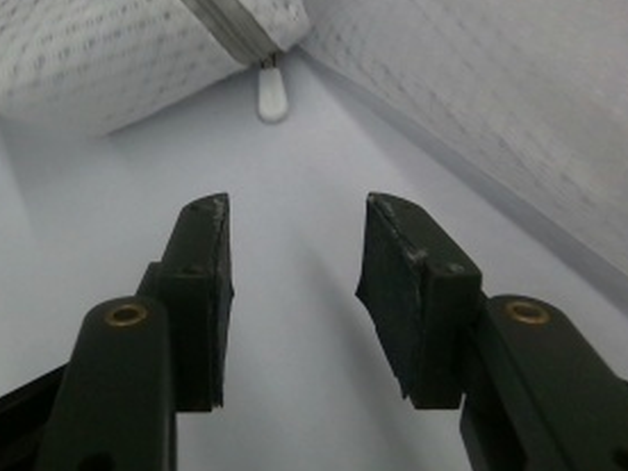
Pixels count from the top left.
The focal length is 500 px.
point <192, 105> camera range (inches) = 7.7
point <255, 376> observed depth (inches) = 5.5
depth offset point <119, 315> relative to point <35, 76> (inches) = -3.6
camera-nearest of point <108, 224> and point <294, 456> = point <294, 456>
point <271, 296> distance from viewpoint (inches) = 5.9
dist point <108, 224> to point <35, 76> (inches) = 2.2
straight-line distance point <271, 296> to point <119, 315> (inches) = 3.2
